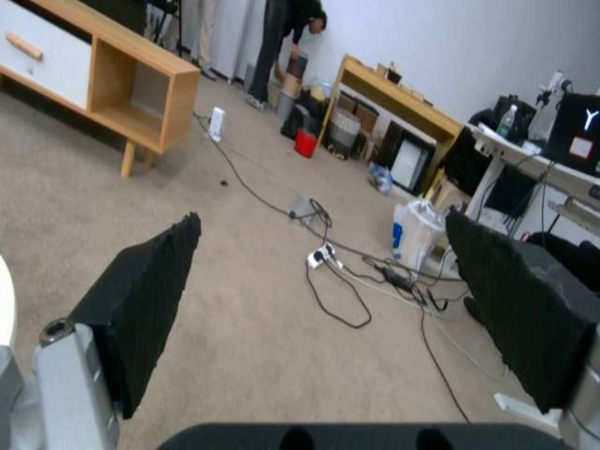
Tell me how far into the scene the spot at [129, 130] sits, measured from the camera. 47.7 in
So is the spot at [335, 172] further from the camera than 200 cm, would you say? yes
